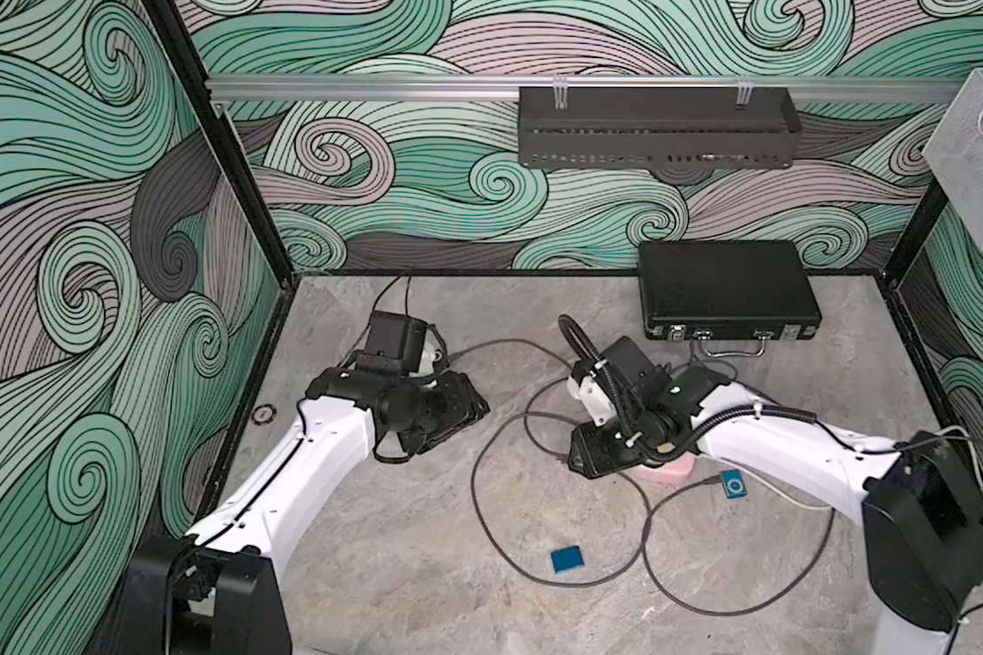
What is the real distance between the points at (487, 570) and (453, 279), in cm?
57.0
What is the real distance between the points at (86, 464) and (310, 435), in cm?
42.0
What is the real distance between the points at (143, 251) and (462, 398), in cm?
49.8
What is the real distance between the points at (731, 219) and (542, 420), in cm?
52.4
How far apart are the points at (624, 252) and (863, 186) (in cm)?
44.2
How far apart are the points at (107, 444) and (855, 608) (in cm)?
98.1
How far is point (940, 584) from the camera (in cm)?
46.7
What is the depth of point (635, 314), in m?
1.180
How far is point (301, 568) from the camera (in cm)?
87.6
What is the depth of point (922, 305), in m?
1.190
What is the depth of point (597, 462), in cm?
77.1
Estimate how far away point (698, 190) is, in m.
1.148
